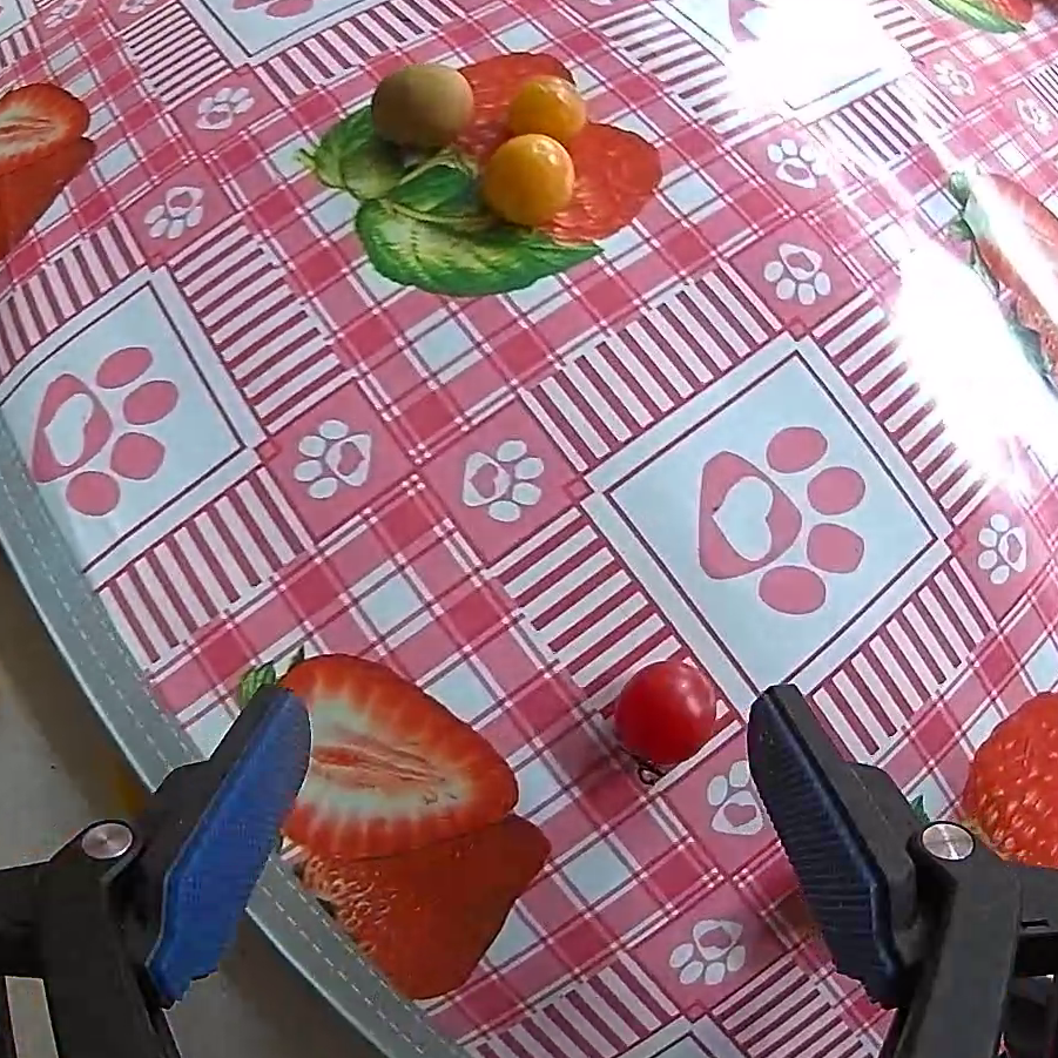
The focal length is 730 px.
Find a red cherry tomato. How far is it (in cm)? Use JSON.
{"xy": [665, 712], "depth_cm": 14.3}
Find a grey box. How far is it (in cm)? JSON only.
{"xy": [75, 559], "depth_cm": 15.9}
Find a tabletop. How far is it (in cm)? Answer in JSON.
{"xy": [639, 359], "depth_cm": 17.5}
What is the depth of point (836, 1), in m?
0.208
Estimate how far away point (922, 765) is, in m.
0.156
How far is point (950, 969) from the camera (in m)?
0.051
